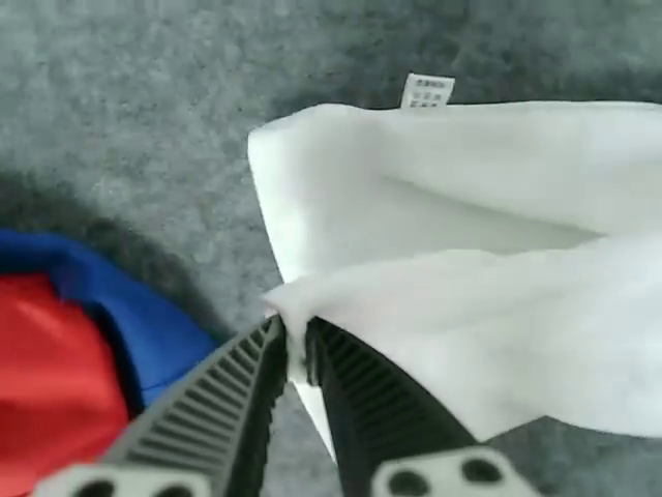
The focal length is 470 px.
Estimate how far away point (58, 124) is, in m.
0.17
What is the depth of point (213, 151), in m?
0.17
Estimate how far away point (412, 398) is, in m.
0.10
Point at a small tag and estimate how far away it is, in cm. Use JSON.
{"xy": [425, 90], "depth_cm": 16.4}
